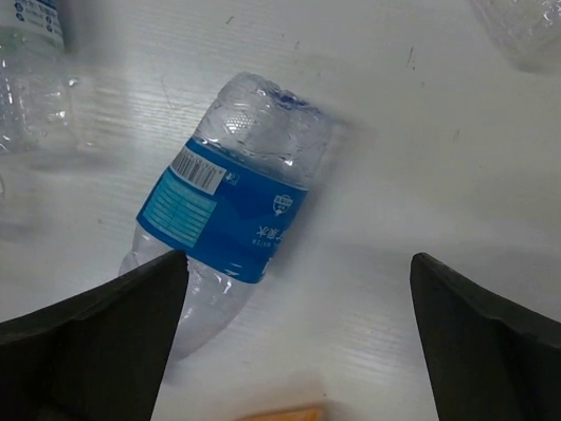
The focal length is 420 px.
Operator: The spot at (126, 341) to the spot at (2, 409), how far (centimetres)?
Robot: 4.0
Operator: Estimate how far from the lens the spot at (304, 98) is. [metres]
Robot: 0.260
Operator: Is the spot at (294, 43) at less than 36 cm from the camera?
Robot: Yes.
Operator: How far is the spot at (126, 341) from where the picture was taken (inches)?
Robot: 4.2
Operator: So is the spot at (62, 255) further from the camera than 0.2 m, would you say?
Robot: Yes.
